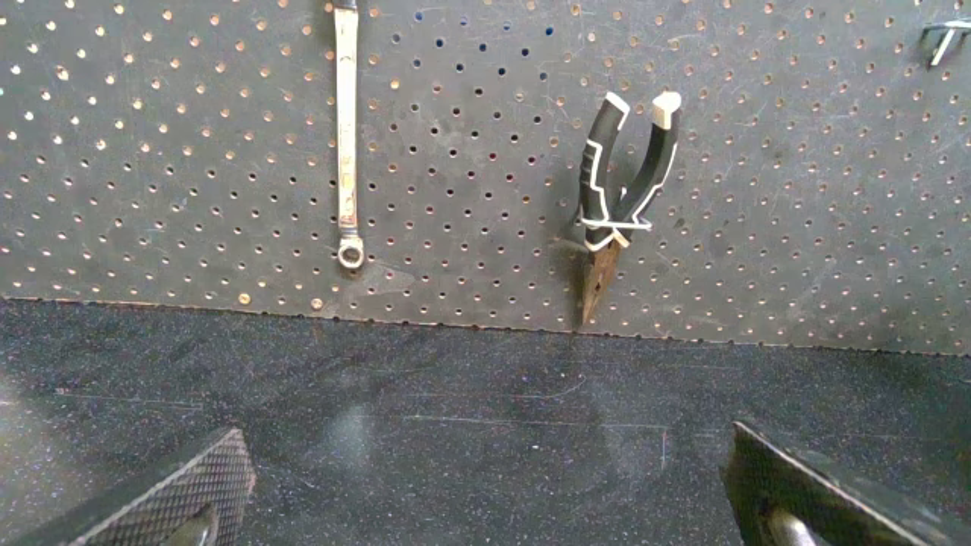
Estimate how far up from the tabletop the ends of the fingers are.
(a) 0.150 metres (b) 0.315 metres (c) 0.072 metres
a
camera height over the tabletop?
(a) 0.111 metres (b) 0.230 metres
b
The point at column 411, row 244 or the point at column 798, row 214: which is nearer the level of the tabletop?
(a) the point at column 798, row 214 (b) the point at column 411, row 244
b
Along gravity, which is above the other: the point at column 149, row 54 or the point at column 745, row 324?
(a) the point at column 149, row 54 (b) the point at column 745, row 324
a
